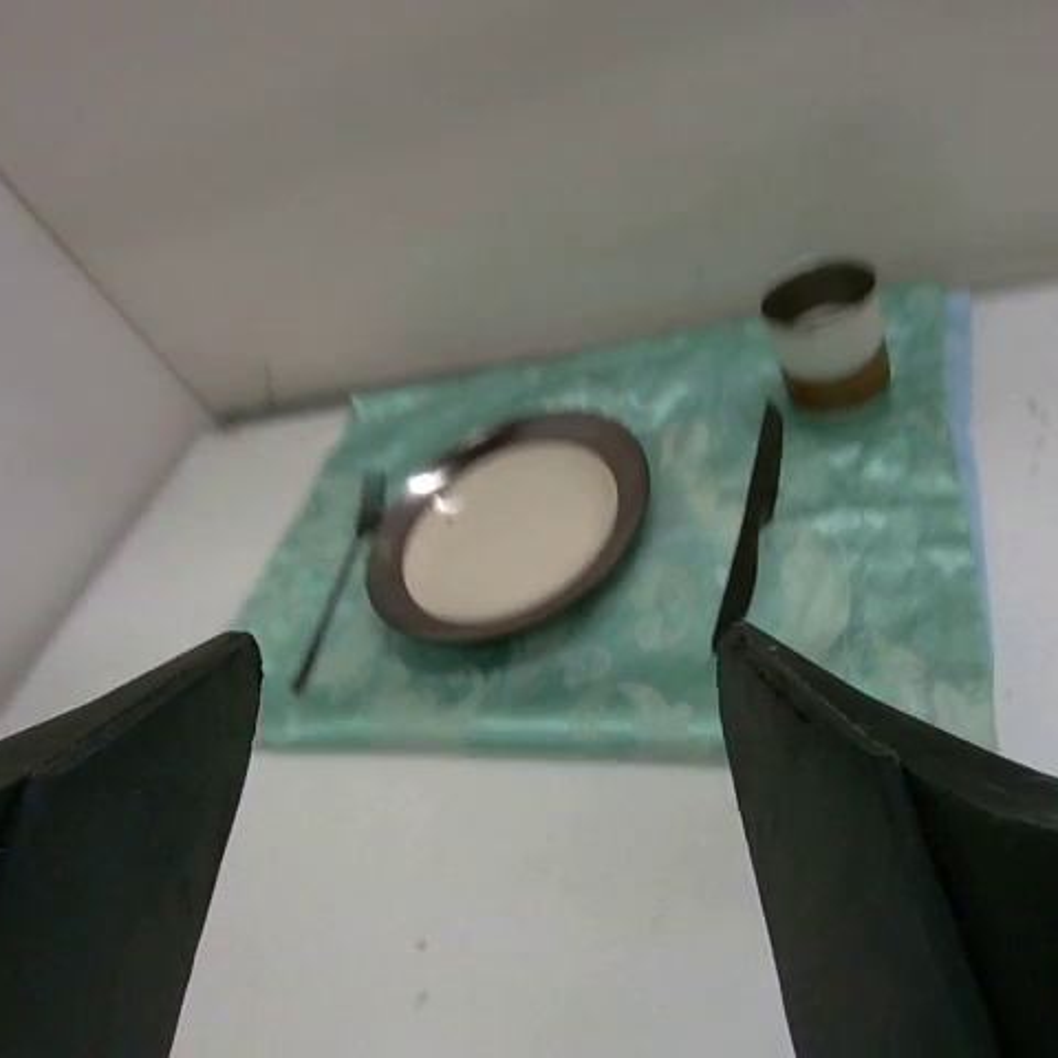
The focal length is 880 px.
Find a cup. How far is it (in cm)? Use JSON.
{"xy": [823, 309], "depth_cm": 57.3}
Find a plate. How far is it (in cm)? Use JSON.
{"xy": [519, 523], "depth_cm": 64.4}
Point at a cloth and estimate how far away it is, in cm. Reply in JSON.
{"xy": [871, 585], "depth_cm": 48.6}
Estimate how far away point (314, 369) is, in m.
0.929
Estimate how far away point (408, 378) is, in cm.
89.5
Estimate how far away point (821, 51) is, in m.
0.564
